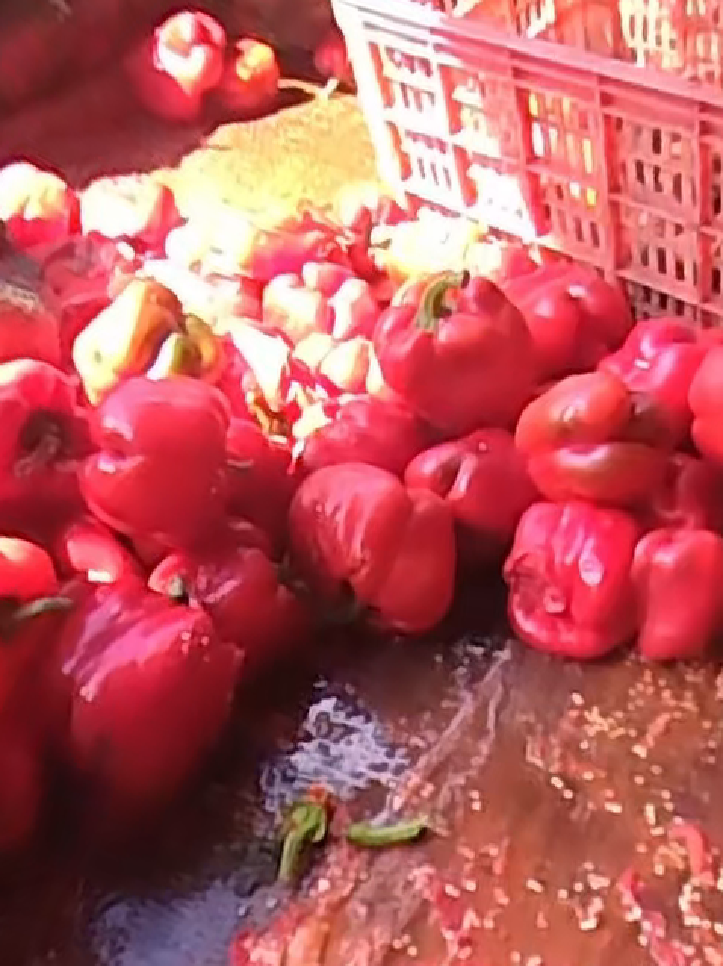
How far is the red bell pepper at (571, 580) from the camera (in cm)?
72.9
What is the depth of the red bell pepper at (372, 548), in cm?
71.6
